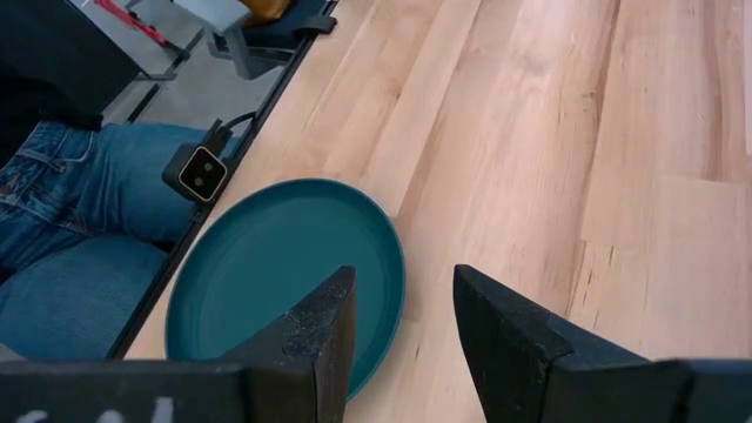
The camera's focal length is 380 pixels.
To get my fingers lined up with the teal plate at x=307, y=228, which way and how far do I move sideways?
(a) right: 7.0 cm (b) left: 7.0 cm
b

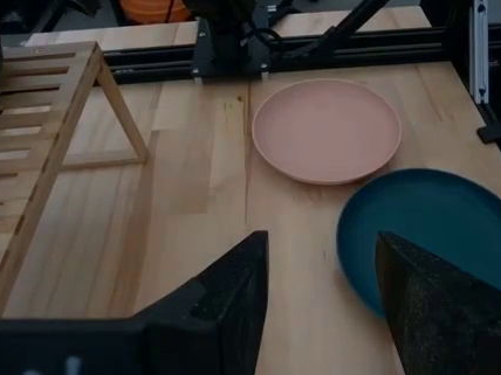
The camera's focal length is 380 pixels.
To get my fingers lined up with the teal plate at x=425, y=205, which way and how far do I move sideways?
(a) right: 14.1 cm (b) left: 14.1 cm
a

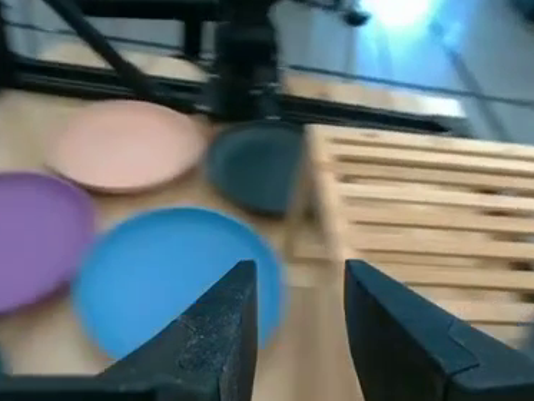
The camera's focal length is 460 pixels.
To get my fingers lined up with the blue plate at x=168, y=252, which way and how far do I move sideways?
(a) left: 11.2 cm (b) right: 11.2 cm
a

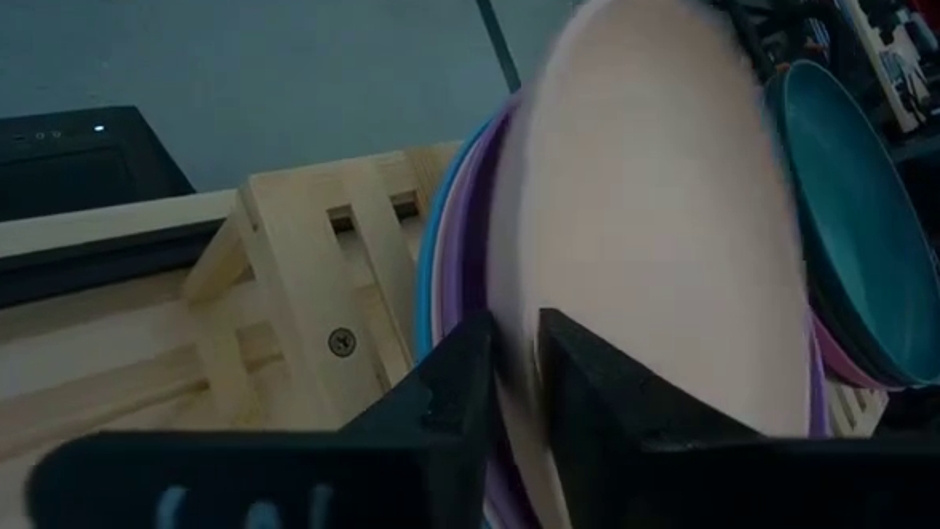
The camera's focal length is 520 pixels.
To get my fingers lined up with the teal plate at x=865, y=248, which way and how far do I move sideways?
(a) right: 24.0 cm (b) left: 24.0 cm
a

